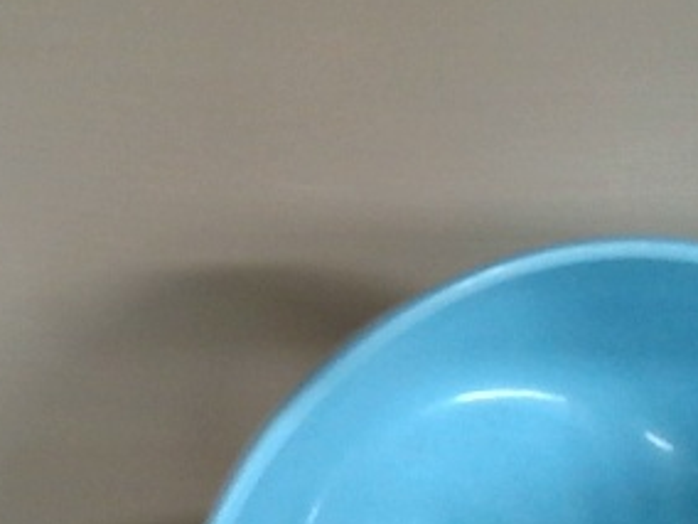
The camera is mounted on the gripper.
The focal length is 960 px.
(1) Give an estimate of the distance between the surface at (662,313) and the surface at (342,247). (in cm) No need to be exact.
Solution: approx. 8 cm
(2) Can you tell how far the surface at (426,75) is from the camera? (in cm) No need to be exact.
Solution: approx. 22 cm
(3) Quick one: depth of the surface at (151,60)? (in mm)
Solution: approx. 209 mm
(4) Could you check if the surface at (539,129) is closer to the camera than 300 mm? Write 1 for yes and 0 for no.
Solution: 1
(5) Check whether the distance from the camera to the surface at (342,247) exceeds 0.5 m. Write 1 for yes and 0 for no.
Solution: 0
